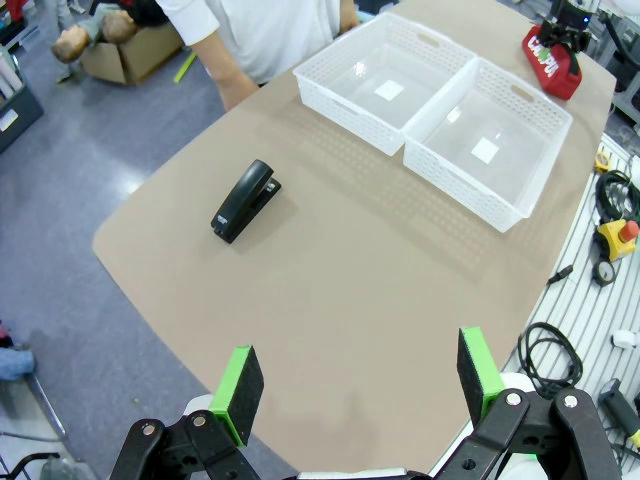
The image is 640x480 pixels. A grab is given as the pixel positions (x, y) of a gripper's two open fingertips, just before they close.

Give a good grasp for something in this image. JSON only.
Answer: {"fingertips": [[227, 187], [259, 220]]}

